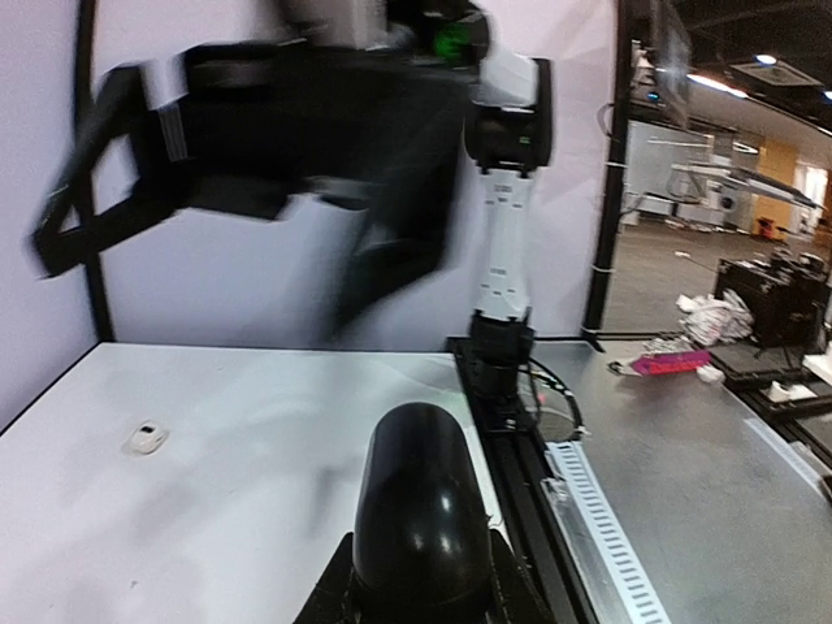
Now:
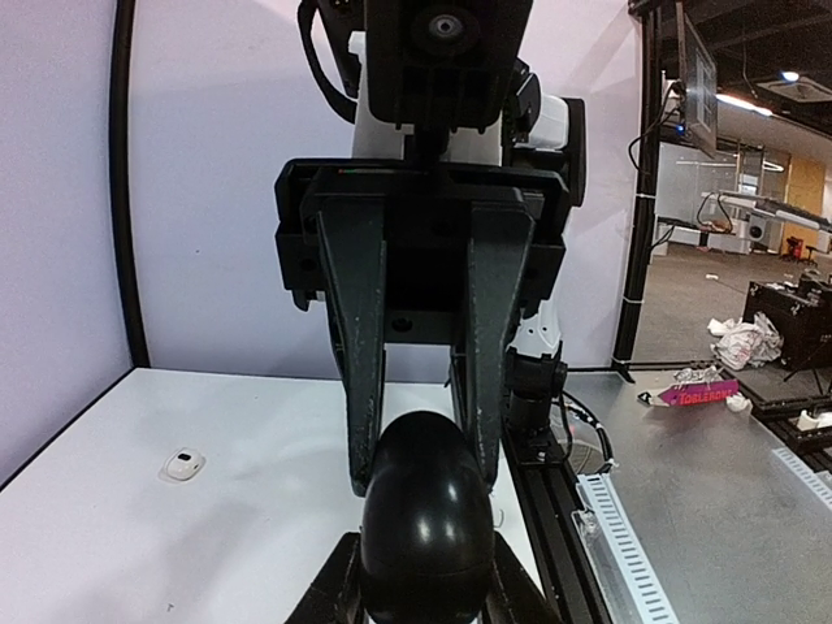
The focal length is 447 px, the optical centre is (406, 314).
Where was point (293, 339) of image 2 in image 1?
[257, 309]
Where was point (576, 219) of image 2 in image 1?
[545, 185]
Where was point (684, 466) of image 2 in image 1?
[656, 434]
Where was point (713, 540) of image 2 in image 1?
[687, 508]
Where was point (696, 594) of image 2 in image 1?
[671, 563]
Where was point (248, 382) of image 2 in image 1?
[213, 353]
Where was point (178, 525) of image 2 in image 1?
[141, 499]
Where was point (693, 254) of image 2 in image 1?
[663, 231]
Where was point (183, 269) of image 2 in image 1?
[147, 240]
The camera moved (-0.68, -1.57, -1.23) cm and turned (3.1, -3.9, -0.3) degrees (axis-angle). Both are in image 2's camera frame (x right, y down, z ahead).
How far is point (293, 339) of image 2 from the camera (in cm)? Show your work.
In image 1: (257, 309)
Lens distortion: small
With the camera's turn undone = (257, 309) rotated by (-3.1, 3.9, 0.3) degrees = (290, 332)
Disparity in y = 332 - 339 = -7 px, too small to triangulate
Depth ≈ 85.2 cm
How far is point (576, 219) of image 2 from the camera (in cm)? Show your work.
In image 1: (545, 185)
Lens distortion: too large to triangulate
Depth ≈ 77.0 cm
